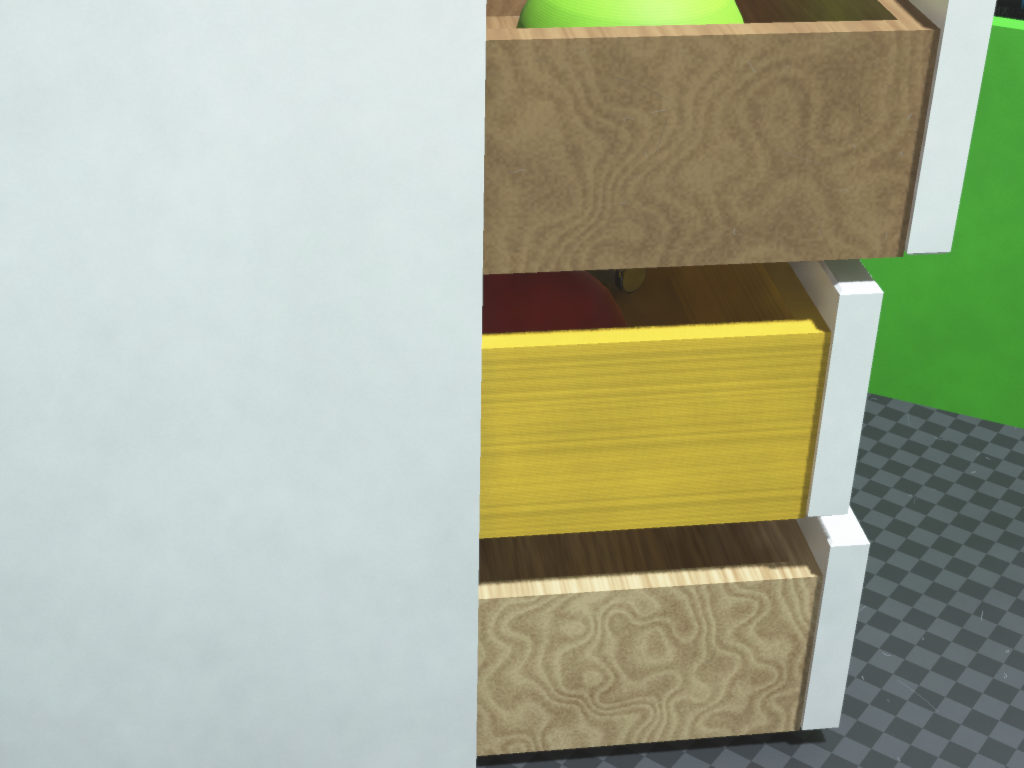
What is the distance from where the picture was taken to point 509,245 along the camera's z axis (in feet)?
1.33

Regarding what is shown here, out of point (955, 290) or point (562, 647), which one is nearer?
point (562, 647)

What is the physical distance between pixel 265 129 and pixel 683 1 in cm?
12.3

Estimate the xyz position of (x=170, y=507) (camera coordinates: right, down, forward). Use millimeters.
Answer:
(-90, 32, 418)

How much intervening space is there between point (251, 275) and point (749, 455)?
15.2 centimetres

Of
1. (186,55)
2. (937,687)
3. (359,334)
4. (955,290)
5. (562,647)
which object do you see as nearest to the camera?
(186,55)

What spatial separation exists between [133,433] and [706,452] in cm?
15.7

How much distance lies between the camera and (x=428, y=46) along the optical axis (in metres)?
0.36

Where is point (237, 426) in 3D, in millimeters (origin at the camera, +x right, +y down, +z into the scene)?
(-70, 11, 407)

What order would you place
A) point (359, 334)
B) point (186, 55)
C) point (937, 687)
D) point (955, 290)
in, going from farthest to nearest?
point (955, 290)
point (937, 687)
point (359, 334)
point (186, 55)

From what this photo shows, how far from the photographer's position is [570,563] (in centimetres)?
57.4

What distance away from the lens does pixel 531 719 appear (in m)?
0.49

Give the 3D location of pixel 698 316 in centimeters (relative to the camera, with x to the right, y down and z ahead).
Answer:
(6.4, -2.3, 54.4)

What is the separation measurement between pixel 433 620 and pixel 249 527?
0.06 m

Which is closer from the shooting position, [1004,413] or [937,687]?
[937,687]

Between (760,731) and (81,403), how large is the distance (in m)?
0.24

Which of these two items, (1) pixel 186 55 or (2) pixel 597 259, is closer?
(1) pixel 186 55

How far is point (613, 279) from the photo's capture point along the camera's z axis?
56.9 centimetres

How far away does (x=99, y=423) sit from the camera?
402mm

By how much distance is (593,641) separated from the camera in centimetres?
47.6

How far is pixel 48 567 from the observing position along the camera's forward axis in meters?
0.42

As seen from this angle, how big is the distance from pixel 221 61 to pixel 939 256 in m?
0.38

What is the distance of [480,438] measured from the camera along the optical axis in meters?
0.43
